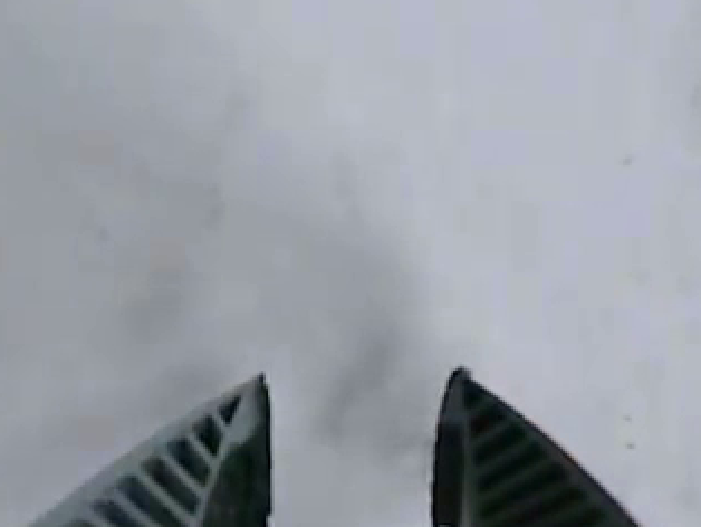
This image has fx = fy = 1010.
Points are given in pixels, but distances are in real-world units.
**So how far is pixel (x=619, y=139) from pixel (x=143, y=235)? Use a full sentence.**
Measured point to point, pixel (x=619, y=139) and pixel (x=143, y=235) are 60 mm apart.

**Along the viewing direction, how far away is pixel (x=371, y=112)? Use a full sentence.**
Seen from the camera, pixel (x=371, y=112) lies at a depth of 122 mm.

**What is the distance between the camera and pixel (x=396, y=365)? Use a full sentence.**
The distance between the lens and pixel (x=396, y=365) is 130 mm.

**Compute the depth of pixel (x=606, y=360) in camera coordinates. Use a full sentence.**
Pixel (x=606, y=360) lies at roughly 131 mm from the camera.

